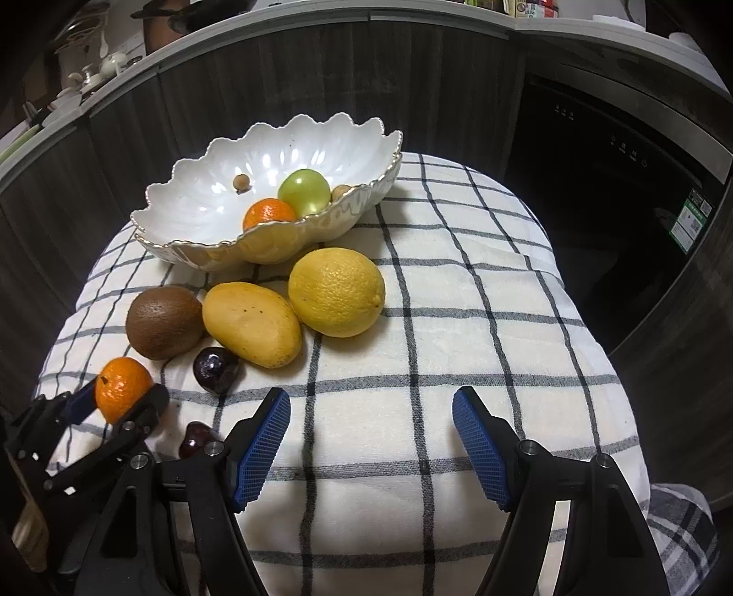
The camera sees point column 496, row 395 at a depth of 15.5 cm.
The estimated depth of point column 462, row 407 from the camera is 10.4 cm.
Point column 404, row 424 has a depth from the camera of 14.9 cm.
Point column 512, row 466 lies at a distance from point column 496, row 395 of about 9.7 cm.
